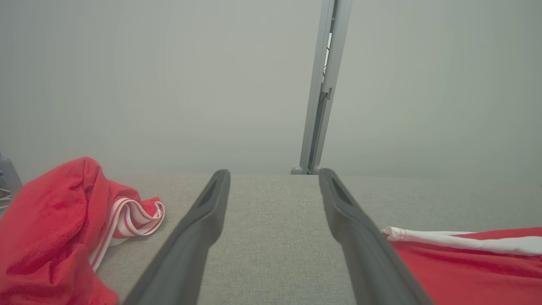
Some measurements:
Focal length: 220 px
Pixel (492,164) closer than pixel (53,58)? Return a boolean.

False

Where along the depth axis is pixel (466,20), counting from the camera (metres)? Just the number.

0.582

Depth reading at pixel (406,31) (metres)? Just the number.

0.597

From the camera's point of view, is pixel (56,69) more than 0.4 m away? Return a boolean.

True

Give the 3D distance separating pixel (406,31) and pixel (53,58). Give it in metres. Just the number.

0.940

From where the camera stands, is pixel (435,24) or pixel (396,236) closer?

pixel (396,236)

